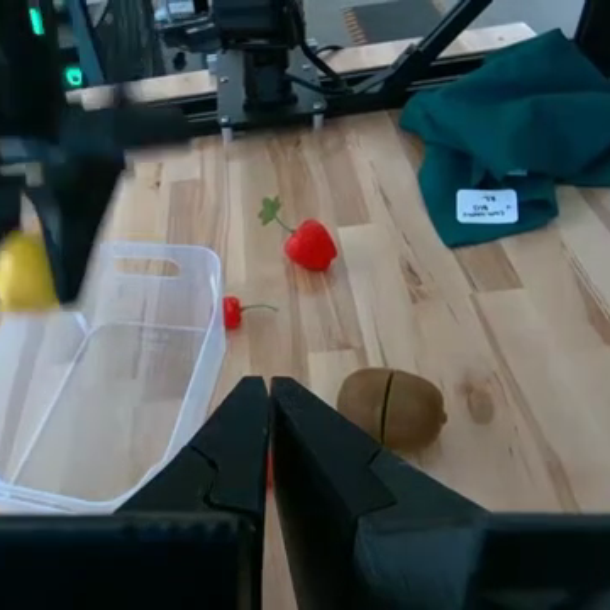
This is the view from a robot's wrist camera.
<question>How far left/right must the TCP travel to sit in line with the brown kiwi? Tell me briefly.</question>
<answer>About 8.9 cm right.</answer>
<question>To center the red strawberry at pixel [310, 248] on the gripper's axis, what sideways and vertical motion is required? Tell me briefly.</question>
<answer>The gripper should go 6.1 cm right and 5.5 cm down.</answer>
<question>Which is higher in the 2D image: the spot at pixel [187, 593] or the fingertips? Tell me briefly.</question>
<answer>The fingertips are higher in the 2D image.</answer>
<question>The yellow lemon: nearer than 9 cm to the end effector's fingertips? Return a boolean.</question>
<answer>False</answer>
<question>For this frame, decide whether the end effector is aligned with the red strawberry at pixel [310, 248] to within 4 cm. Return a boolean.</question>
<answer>False</answer>
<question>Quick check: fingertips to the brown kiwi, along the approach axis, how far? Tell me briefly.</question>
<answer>Something like 20.3 cm.</answer>
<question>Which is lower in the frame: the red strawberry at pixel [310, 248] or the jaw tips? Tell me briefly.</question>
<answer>In the frame, the jaw tips appear lower than the red strawberry at pixel [310, 248].</answer>
